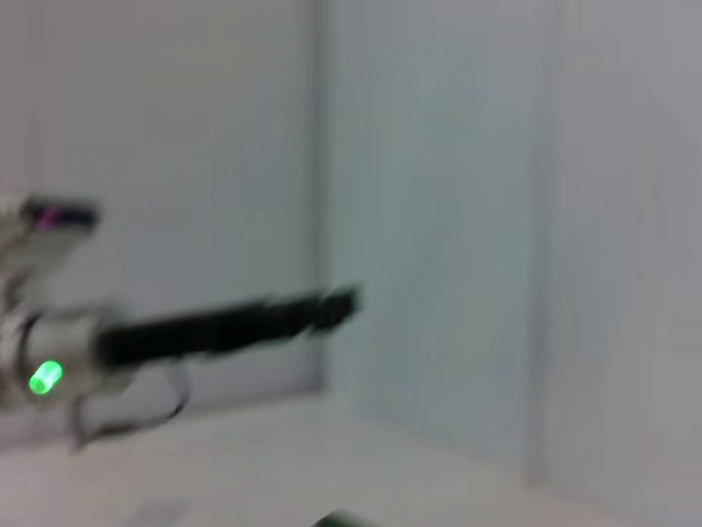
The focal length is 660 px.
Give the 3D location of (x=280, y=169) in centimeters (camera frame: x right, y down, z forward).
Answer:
(-12.3, -15.1, 104.6)

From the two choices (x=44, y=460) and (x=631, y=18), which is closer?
(x=631, y=18)

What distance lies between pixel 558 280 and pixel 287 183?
48.3 cm

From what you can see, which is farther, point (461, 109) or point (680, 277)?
point (461, 109)

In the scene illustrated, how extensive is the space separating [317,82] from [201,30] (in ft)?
0.661

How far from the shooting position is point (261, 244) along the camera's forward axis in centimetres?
103.3

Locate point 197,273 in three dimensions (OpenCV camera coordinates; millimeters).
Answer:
(-236, 13, 977)

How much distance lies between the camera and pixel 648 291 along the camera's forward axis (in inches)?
25.96

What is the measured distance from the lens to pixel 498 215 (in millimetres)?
801

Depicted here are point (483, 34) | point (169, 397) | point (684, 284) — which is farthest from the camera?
point (169, 397)

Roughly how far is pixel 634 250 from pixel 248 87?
0.614m

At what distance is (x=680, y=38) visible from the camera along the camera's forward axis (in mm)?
628

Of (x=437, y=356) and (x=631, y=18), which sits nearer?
(x=631, y=18)

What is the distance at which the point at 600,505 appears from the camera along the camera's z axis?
704 millimetres

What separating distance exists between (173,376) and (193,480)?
0.824 feet

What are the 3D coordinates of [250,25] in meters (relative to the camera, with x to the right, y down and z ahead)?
(-0.162, -0.360, 1.007)

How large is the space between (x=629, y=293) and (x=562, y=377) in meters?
0.124

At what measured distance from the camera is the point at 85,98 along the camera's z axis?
880mm

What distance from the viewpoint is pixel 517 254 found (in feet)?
2.563

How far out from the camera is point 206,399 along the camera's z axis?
3.398 ft

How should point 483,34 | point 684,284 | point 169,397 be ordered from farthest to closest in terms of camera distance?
point 169,397, point 483,34, point 684,284

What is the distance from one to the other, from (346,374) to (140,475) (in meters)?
0.355

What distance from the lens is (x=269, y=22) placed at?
1.024 metres
